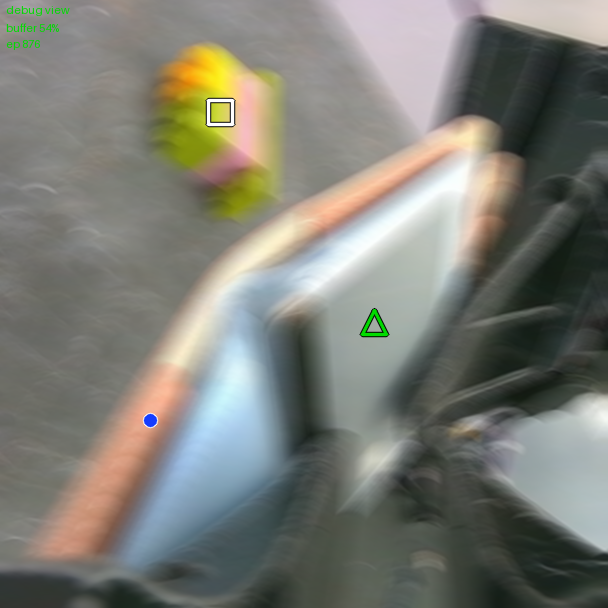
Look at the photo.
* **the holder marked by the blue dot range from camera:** 0.098 metres.
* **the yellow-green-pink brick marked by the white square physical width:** 0.059 metres.
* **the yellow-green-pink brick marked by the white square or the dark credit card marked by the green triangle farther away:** The yellow-green-pink brick.
